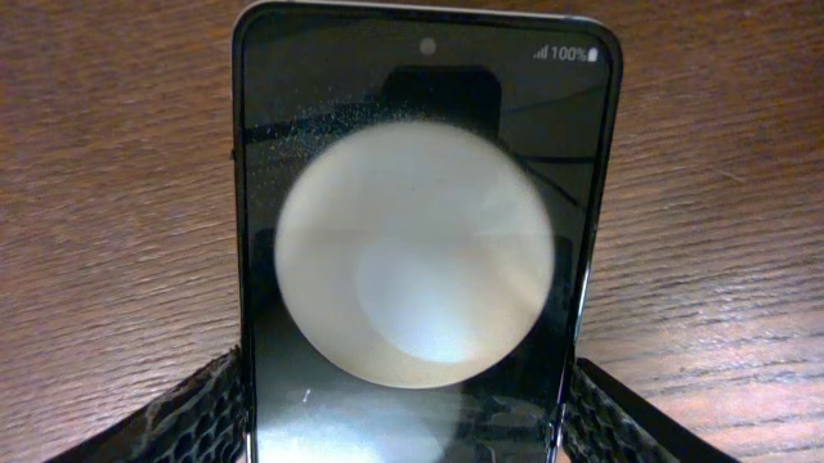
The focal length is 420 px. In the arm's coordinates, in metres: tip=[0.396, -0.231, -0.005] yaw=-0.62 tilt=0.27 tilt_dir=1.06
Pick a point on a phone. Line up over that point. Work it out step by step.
Phone: pixel (425, 115)
Where the gripper would land: (408, 380)
Gap right in the picture ~ 0.003 m
Gap up in the picture ~ 0.058 m
Picture right, in the arm's axes = (cos(yaw), sin(yaw)) = (cos(-0.62), sin(-0.62)) = (0.814, -0.581)
Picture up, in the arm's axes = (-sin(yaw), cos(yaw)) = (0.581, 0.814)
Move = gap right * picture right + gap up * picture up = 0.003 * (0.814, -0.581) + 0.058 * (0.581, 0.814) = (0.036, 0.045) m
Goal = tip + move = (0.396, -0.231) + (0.036, 0.045) = (0.432, -0.186) m
Distance to move = sqrt(0.036**2 + 0.045**2) = 0.058 m
Lined up already (within 0.02 m)? 0.058 >= 0.02, so no
